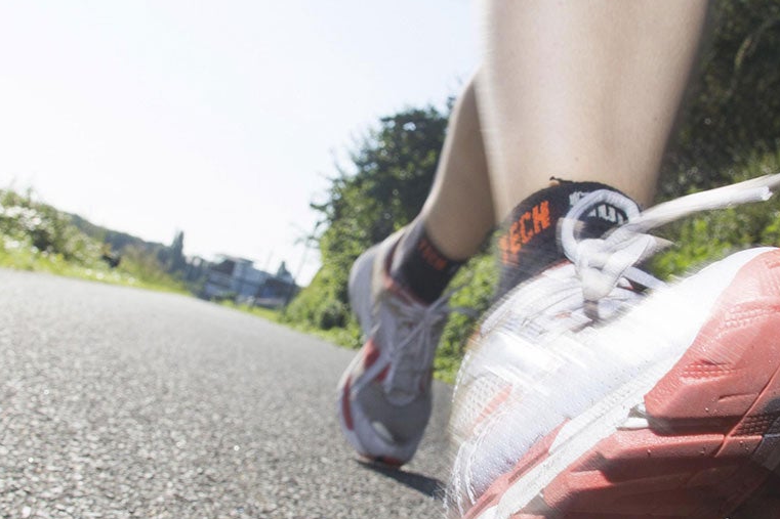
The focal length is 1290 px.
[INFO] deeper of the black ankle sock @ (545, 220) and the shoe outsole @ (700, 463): The black ankle sock.
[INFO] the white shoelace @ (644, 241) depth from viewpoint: 57.9 centimeters.
